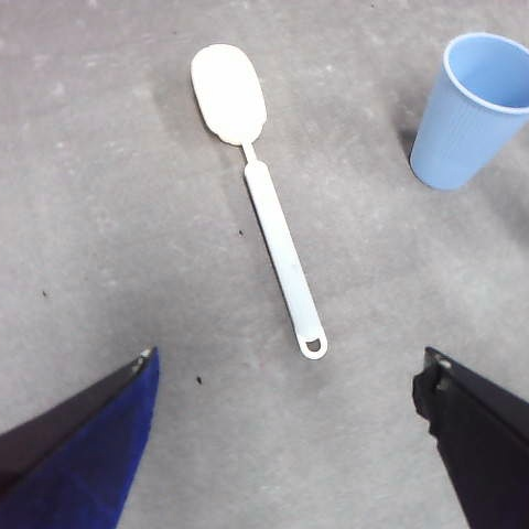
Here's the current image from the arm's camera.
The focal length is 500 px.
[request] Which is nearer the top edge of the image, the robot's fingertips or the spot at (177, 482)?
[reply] the robot's fingertips
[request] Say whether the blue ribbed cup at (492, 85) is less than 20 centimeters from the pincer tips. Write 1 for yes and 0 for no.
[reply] 0
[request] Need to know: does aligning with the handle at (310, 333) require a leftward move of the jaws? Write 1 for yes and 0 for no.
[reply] 0
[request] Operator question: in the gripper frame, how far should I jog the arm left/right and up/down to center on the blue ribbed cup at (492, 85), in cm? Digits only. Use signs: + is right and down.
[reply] 16, -7
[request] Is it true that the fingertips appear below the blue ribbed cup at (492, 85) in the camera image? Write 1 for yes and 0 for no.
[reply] 1
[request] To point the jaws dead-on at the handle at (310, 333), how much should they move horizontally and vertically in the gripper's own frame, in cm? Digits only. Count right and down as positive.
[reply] 1, 10
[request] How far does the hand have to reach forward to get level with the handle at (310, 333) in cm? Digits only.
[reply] 20
